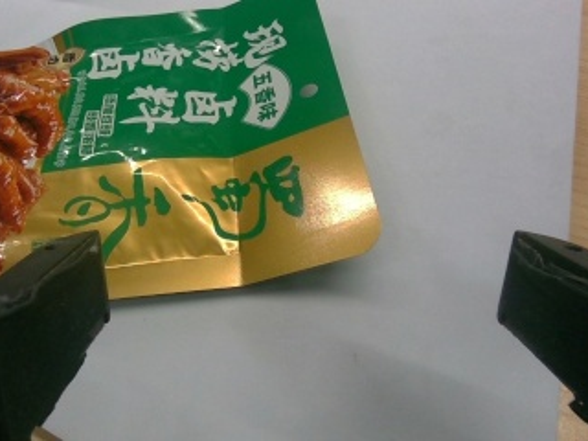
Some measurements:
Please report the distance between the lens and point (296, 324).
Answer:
around 14.9 centimeters
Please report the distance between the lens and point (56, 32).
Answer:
around 24.6 centimeters
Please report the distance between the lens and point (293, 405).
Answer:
around 13.4 centimeters
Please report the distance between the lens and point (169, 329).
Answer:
around 14.7 centimeters
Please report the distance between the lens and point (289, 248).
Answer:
around 14.5 centimeters
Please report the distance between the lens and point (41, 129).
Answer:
around 17.7 centimeters
